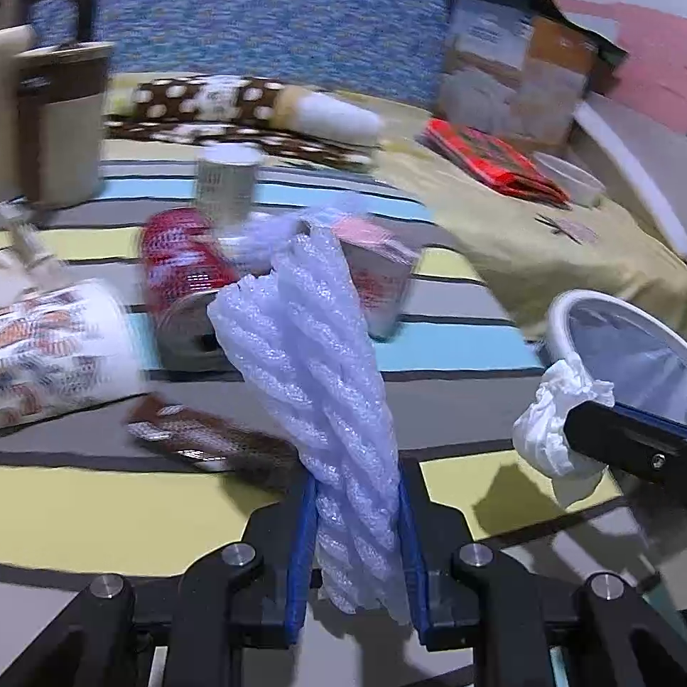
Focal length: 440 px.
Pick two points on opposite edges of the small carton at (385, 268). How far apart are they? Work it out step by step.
True size: about 6.6 cm
Endpoints: (365, 214), (402, 315)
Size in the image = sqrt((402 - 365)^2 + (315 - 214)^2) = 108 px
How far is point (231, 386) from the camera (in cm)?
20.5
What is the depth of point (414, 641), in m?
0.134
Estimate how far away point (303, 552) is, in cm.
8.2
